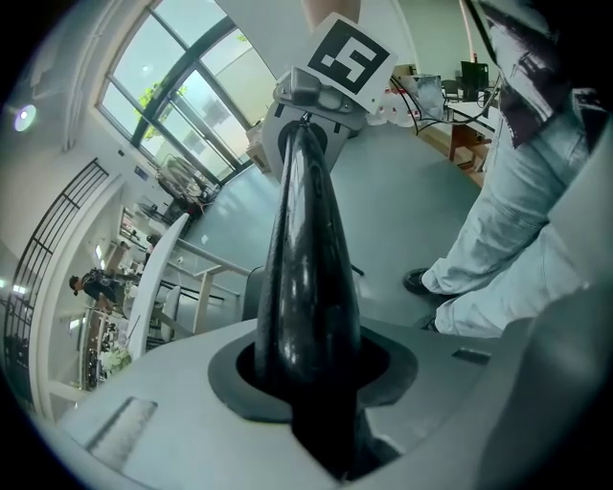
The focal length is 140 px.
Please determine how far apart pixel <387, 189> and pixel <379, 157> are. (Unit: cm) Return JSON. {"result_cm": 51}
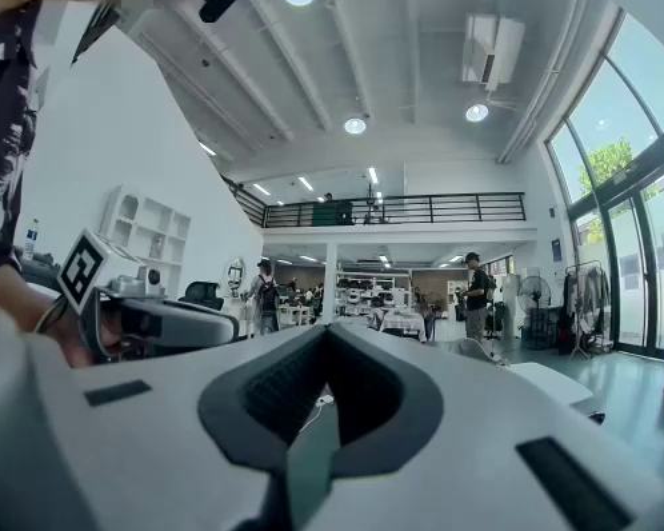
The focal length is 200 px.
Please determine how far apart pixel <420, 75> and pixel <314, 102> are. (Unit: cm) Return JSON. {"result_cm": 316}
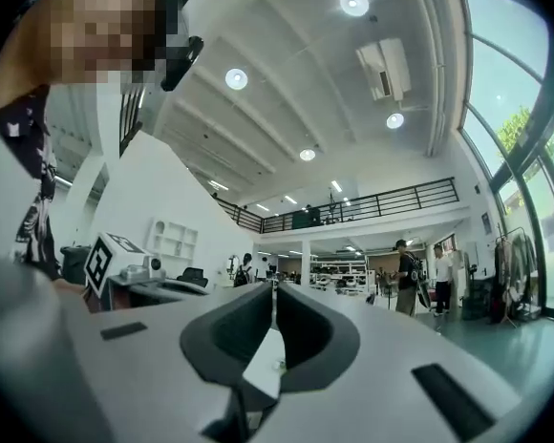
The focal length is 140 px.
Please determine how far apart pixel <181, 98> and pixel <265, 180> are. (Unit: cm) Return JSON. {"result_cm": 578}
